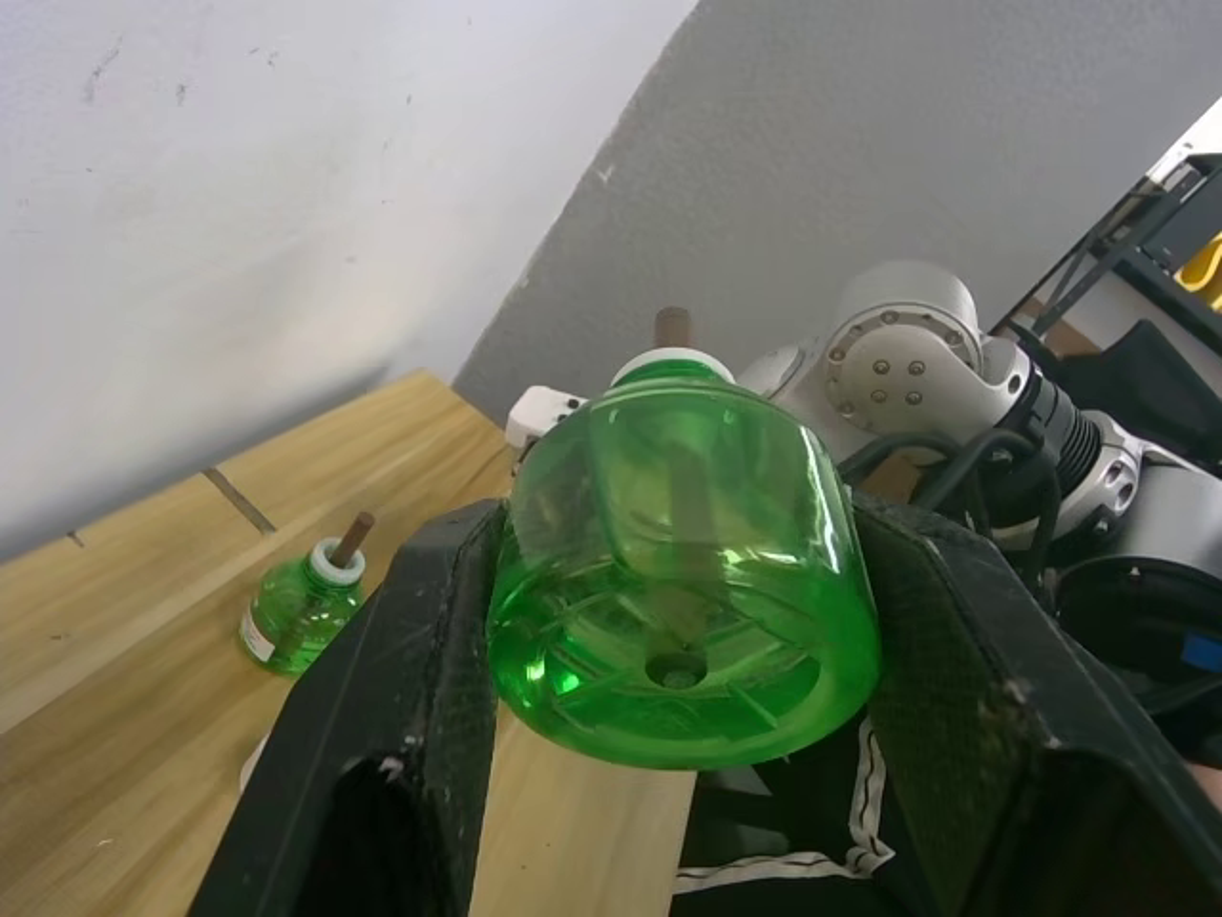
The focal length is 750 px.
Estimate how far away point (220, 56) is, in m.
0.258
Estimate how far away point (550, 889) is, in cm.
30.3
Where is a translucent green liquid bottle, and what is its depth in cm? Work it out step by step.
Location: (680, 621)
Edge pixels: (501, 564), (862, 564)
Apparent size = 862 − 501 = 361 px
Real size ≈ 3.9 cm
Depth = focal length × real size / apparent size = 750 × 3.9 / 361 = 8.1 cm
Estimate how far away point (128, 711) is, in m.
0.262
